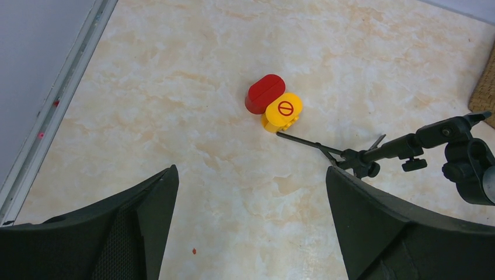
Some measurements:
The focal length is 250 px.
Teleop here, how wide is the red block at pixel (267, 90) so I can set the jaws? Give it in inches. 1.5 inches
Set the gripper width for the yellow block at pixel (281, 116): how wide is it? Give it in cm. 4.3 centimeters
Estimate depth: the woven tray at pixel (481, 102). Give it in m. 0.476 meters
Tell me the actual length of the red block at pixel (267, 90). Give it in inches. 2.7 inches
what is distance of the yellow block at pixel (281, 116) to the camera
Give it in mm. 369 millimeters
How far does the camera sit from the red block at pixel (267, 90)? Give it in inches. 14.8 inches
